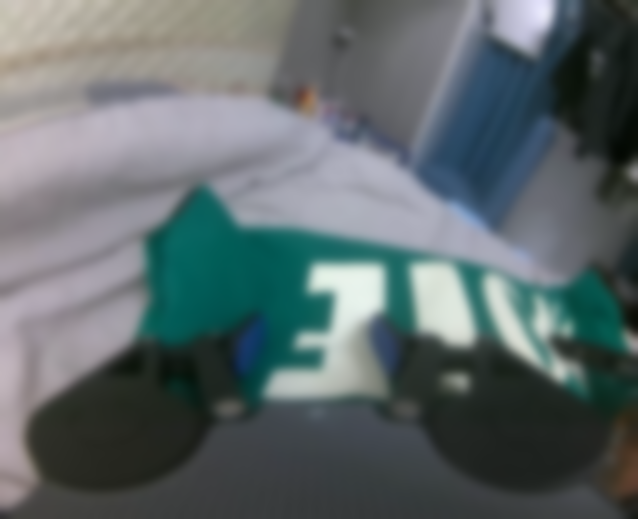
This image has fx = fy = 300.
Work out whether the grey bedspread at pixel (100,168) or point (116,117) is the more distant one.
Point (116,117).
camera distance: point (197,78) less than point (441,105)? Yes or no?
Yes.
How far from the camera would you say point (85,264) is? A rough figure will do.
8 inches.
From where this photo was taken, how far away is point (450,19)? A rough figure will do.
32 inches.
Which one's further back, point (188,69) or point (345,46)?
Point (345,46).
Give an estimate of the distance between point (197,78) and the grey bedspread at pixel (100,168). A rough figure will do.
22 inches.
